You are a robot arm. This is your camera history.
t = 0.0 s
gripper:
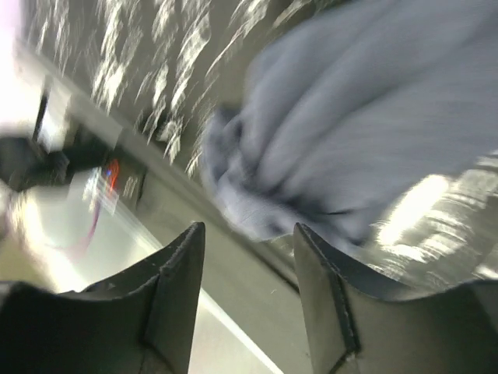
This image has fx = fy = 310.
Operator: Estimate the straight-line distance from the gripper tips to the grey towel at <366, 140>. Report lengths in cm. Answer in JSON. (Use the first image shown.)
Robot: {"estimate_cm": 14.2}
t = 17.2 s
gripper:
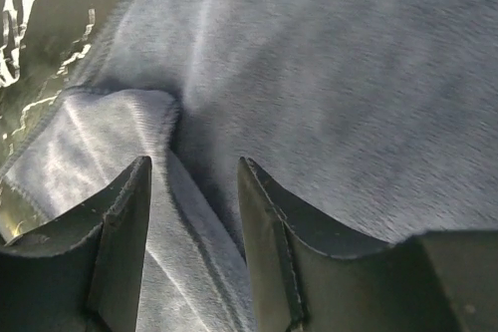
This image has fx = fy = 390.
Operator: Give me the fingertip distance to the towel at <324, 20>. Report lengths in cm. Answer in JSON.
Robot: {"estimate_cm": 7.5}
